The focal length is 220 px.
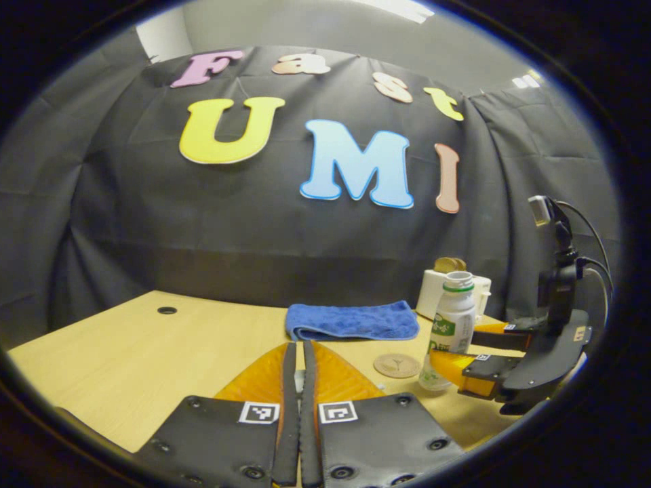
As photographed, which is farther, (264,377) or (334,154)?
(334,154)

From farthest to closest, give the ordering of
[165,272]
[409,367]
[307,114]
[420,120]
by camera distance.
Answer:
[420,120], [307,114], [165,272], [409,367]

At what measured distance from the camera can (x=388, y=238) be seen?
2.221ft

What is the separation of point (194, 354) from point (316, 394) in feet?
1.145

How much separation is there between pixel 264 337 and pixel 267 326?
63 millimetres

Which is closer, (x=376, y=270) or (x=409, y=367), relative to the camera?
(x=409, y=367)

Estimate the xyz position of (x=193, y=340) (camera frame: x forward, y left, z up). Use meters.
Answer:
(0.332, 0.259, -0.225)

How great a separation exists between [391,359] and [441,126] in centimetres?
102.0

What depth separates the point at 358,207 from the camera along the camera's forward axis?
65.5 centimetres

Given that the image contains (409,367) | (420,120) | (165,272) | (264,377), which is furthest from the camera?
(420,120)

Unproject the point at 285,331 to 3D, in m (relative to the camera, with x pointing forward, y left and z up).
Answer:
(0.470, 0.090, -0.240)

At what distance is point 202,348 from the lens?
315 millimetres

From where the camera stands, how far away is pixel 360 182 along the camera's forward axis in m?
0.653

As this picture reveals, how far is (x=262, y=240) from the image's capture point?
602 mm

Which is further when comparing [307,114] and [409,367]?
[307,114]

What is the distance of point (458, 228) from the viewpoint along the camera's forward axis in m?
0.737

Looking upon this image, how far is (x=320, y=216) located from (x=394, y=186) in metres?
0.278

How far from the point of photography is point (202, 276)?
578 mm

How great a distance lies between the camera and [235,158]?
0.563 m

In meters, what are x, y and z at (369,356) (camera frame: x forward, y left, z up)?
(0.374, -0.096, -0.256)

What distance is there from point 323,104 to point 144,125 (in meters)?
0.679

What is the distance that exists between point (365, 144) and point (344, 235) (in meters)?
0.373

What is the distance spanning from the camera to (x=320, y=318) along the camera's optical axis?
493mm
